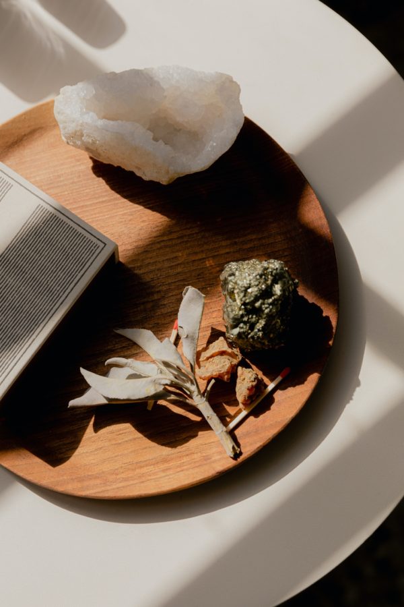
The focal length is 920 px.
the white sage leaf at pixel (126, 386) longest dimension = 44 millimeters
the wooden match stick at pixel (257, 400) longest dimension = 49 millimeters
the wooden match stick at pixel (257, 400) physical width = 3 millimeters
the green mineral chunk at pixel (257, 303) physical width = 48 millimeters
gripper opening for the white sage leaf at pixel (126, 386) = 11 millimeters
